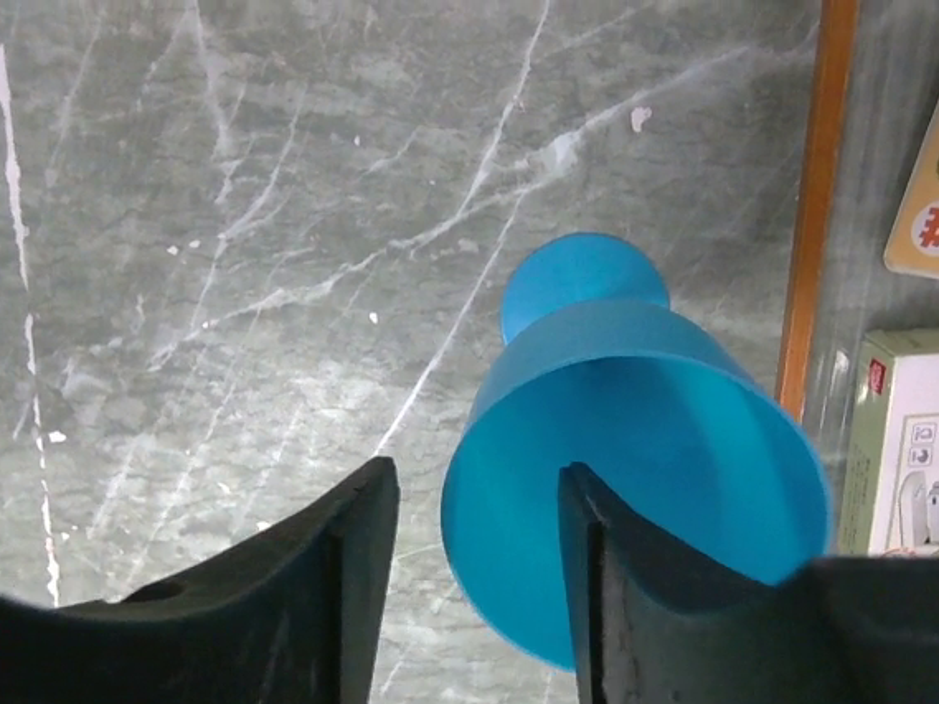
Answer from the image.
**Once the photo is flipped left to right, which side of the frame holds the small box at pixel column 931, row 485, right or left?**
Left

**If I flick the small box at pixel column 931, row 485 sideways toward whichever left-or-right border of the image is closest, does it go left or right?**
Right

